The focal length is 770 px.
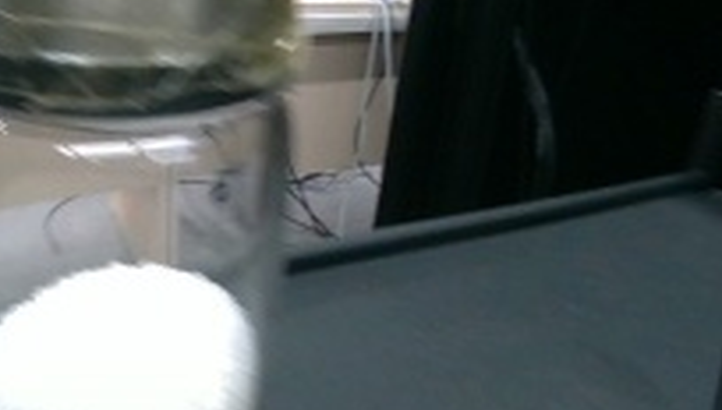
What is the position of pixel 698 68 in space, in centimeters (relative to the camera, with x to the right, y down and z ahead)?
(50.0, -20.2, 120.9)

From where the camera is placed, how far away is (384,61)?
179.6cm

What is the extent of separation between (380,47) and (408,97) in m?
0.54

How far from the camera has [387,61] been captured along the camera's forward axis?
179.3 cm

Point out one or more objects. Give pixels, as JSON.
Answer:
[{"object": "jar", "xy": [100, 249]}]

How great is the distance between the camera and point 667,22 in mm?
1244

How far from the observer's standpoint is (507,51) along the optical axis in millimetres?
1219

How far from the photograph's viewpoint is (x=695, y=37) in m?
1.21

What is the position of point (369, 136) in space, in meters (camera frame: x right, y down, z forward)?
(0.017, -0.165, 1.883)

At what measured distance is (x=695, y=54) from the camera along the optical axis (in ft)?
3.98

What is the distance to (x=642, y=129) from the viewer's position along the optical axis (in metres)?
1.30

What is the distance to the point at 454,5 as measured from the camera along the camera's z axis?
48.28 inches
